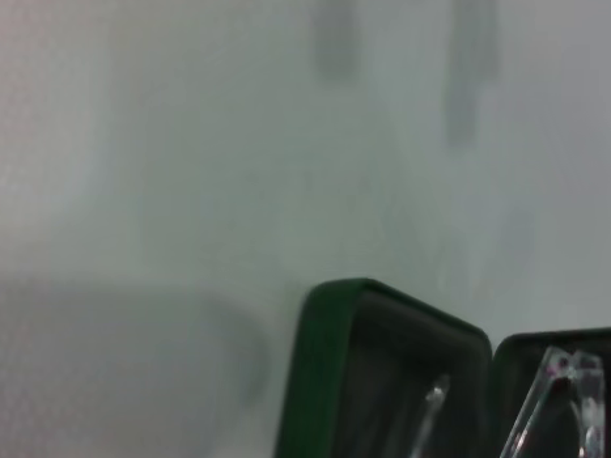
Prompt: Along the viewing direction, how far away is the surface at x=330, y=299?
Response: 193 millimeters.

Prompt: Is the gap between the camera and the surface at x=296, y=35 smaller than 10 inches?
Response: Yes.

